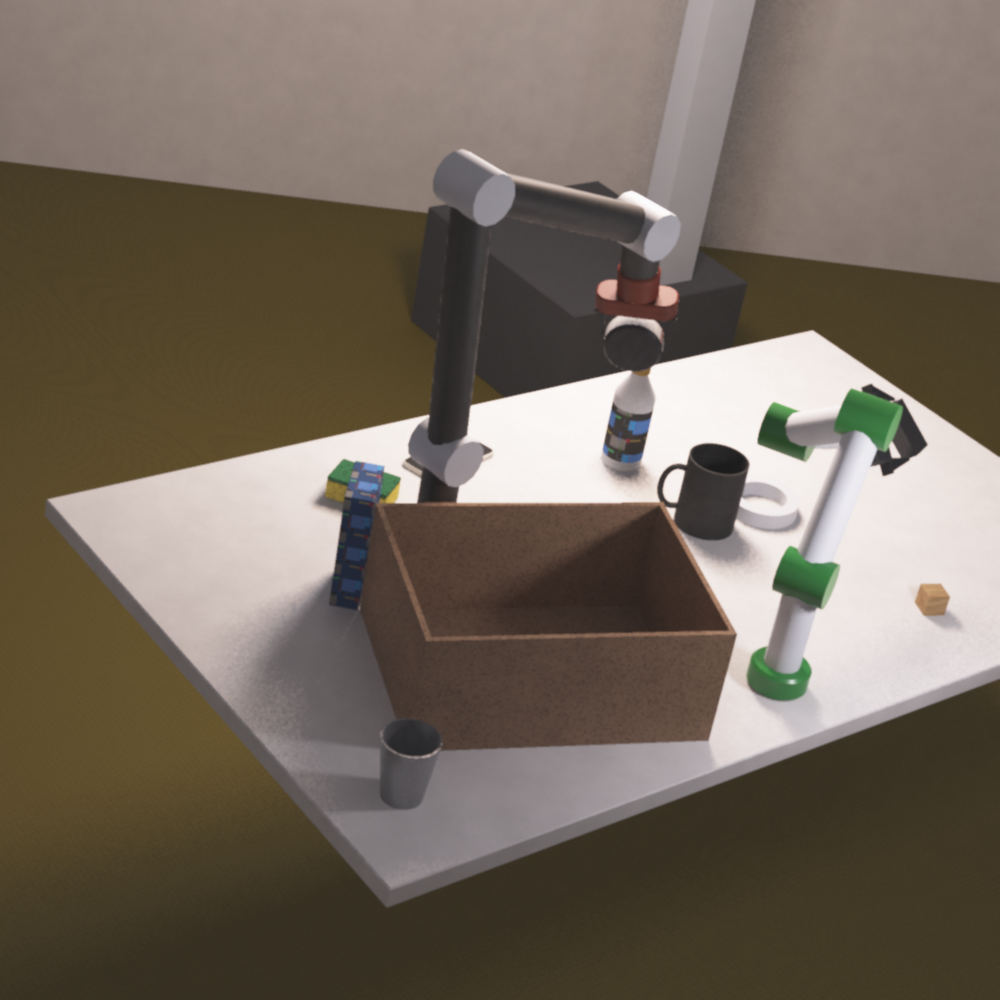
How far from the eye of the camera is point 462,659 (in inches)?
102.22

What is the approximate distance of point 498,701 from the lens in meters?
2.647

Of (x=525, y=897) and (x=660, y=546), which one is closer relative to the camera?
(x=660, y=546)

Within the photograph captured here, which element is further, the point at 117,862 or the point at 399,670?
the point at 117,862

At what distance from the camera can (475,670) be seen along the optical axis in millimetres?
2611

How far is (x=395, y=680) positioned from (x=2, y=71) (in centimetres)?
322.4

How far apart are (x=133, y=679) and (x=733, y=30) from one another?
74.23 inches

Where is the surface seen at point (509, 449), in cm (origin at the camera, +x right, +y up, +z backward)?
(1.5, 7.8, -331.6)

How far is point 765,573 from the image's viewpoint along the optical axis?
3.133 m

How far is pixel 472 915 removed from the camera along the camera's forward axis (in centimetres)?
347.1

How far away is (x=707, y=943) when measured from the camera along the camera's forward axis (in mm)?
3503

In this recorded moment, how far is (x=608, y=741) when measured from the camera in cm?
273.0

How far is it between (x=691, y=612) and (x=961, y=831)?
127.5cm

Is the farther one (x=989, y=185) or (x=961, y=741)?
(x=989, y=185)

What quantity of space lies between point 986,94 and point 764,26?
2.059 feet

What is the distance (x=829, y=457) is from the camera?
3456 mm

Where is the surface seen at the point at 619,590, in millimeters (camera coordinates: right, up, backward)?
(165, -125, -2981)
